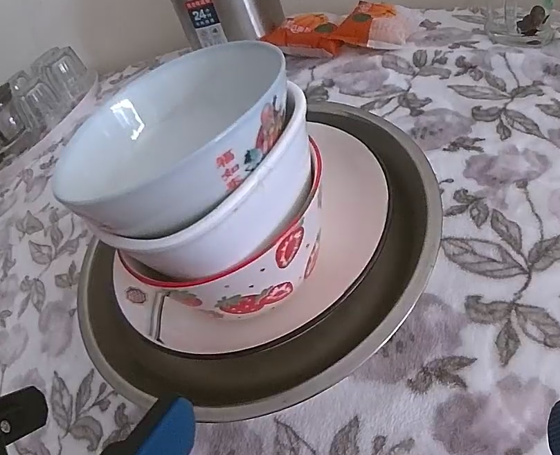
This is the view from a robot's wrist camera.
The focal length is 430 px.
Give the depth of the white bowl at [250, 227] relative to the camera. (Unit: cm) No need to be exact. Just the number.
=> 17
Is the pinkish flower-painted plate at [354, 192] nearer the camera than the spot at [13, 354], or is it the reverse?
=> pinkish flower-painted plate at [354, 192]
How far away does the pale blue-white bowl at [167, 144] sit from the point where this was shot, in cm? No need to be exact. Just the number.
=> 21
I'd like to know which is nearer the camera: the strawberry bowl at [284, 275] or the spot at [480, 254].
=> strawberry bowl at [284, 275]
